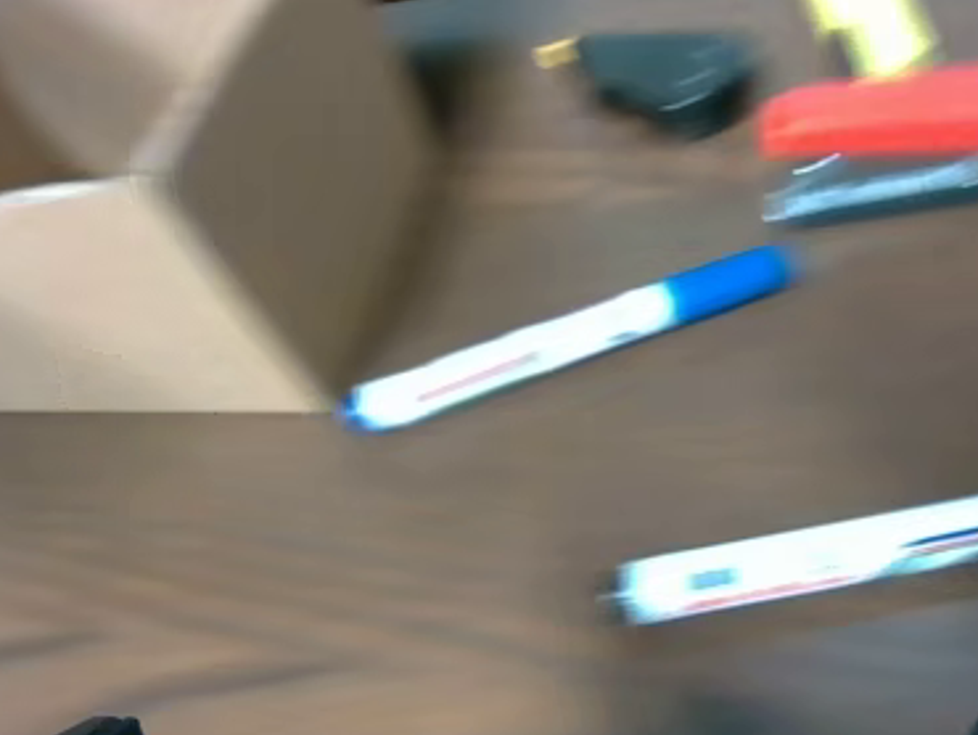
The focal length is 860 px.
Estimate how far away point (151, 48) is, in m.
0.332
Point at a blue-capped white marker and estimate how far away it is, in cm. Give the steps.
Position in the image: (707, 292)
Opposite edges: (346, 418), (790, 262)
Apparent size = sqrt((790 - 346)**2 + (418 - 262)**2) = 471 px
Real size ~ 14.2 cm
Depth = focal length * real size / apparent size = 860 * 14.2 / 471 = 25.9 cm
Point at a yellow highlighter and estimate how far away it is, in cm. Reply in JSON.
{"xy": [878, 54], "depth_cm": 29.2}
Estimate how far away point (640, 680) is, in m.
0.209
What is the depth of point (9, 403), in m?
0.324
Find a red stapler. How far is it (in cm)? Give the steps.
Position in the image: (971, 133)
Opposite edges: (956, 64), (975, 200)
Apparent size = sqrt((975 - 956)**2 + (200 - 64)**2) = 137 px
Real size ~ 4.0 cm
Depth = focal length * real size / apparent size = 860 * 4.0 / 137 = 25.1 cm
